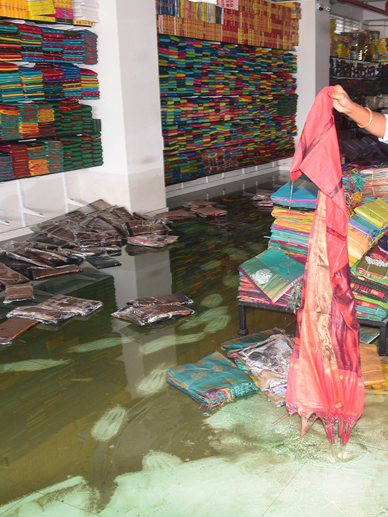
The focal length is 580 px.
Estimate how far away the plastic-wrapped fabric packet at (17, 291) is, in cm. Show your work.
Edge pixels: (5, 294), (33, 290)
True span ≈ 23.7 cm
Span in pixels = √((33 - 5)² + (294 - 290)²) = 28 px
Depth = focal length · true span / span in pixels = 580 · 23.7 / 28 = 490.9 cm
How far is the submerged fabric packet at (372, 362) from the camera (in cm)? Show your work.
Edge pixels: (367, 343), (374, 384)
True span ≈ 23.9 cm
Span in pixels = √((374 - 367)² + (384 - 343)²) = 42 px
Depth = focal length · true span / span in pixels = 580 · 23.9 / 42 = 330.0 cm
